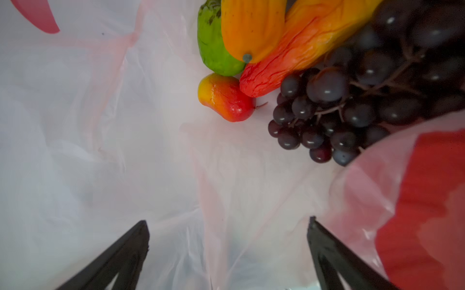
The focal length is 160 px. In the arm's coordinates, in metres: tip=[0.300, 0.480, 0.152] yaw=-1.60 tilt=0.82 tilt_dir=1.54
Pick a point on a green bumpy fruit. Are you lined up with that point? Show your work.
Green bumpy fruit: pixel (220, 61)
Going straight down, the gripper lands at: (303, 156)
Gap right in the image ≈ -0.083 m
Gap up in the image ≈ 0.078 m
Image right, in the arm's axes = (cos(yaw), sin(yaw)) = (cos(-1.60), sin(-1.60)) = (-0.029, -1.000)
Image up, in the arm's axes = (-sin(yaw), cos(yaw)) = (1.000, -0.029)
Move = gap right * image right + gap up * image up = -0.083 * (-0.029, -1.000) + 0.078 * (1.000, -0.029) = (0.080, 0.081) m
Target = tip + move = (0.300, 0.480) + (0.080, 0.081) = (0.380, 0.561) m
Length of the move = sqrt(0.080^2 + 0.081^2) = 0.114 m
Lined up (within 0.02 m)? 0.114 >= 0.02, so no
